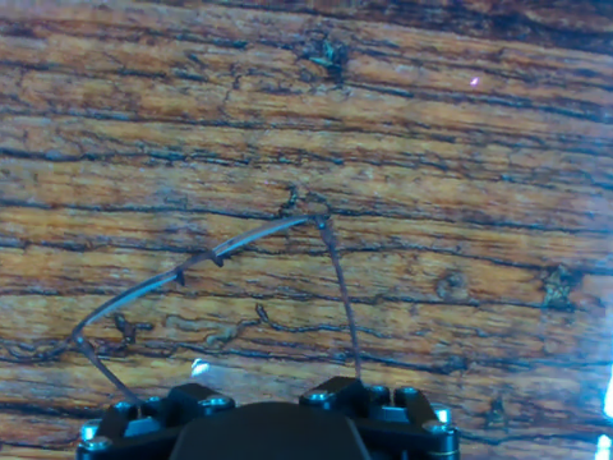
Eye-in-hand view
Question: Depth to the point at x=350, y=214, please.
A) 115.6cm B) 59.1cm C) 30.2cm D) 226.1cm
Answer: C) 30.2cm

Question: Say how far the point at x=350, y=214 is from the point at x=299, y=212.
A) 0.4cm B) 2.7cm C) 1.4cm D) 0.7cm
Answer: B) 2.7cm

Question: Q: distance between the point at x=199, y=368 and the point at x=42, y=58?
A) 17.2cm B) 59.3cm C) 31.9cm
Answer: A) 17.2cm

